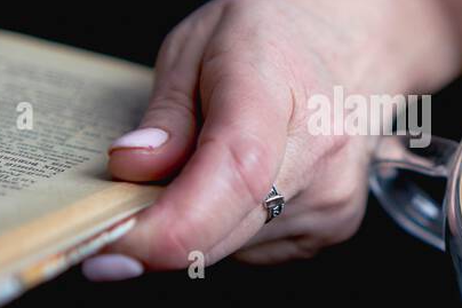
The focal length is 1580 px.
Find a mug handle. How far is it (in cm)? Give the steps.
Pixel: (405, 188)
Opposite edges: (400, 133), (429, 246)
Size in the image = √((429 - 400)² + (246 - 133)²) = 117 px
Physical size ≈ 3.3 cm
Depth = focal length × physical size / size in the image = 1580 × 3.3 / 117 = 44.6 cm
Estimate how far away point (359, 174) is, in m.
0.474
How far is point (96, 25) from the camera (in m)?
0.571
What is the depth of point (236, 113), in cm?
41.0
